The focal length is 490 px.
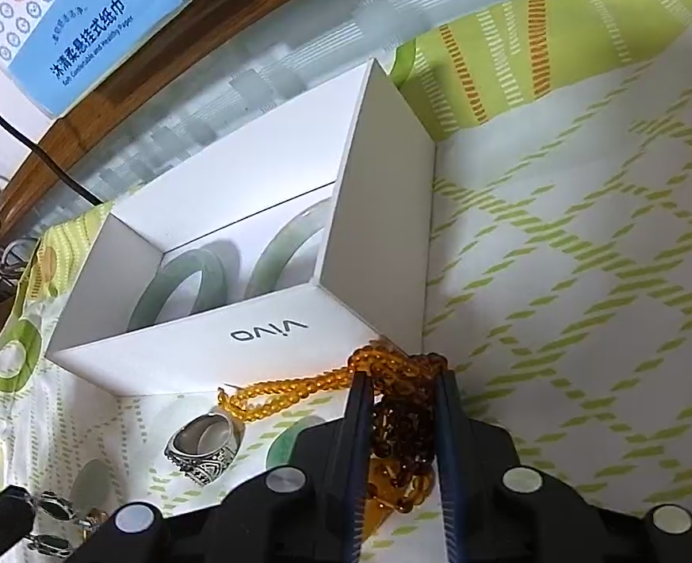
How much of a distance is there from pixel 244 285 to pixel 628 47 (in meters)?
0.182

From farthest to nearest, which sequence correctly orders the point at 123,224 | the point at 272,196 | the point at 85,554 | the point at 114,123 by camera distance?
the point at 114,123
the point at 123,224
the point at 272,196
the point at 85,554

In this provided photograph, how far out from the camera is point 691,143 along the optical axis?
10.9 cm

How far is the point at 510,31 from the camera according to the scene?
0.579 feet

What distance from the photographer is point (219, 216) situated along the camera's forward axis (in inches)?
9.40

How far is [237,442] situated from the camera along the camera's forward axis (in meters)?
0.161

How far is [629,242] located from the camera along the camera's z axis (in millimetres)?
111

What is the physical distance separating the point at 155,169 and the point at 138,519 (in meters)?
0.371

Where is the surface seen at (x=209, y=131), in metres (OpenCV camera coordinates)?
(-0.103, -0.110, 0.341)

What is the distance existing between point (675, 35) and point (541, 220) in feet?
0.295

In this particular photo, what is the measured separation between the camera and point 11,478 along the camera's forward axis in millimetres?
277

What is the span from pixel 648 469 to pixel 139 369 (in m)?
0.177

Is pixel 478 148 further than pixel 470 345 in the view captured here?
Yes

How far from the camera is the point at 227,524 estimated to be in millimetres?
70

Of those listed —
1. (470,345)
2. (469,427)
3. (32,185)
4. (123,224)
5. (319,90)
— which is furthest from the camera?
(32,185)

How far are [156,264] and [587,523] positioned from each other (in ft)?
0.864

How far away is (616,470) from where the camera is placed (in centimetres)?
8.7

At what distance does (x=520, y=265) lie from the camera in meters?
0.131

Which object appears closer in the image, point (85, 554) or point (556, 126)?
point (85, 554)

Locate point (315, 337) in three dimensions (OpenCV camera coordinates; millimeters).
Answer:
(-8, 14, 126)

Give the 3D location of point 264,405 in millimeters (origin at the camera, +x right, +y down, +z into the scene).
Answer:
(-28, 41, 159)

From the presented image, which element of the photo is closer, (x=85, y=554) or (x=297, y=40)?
(x=85, y=554)
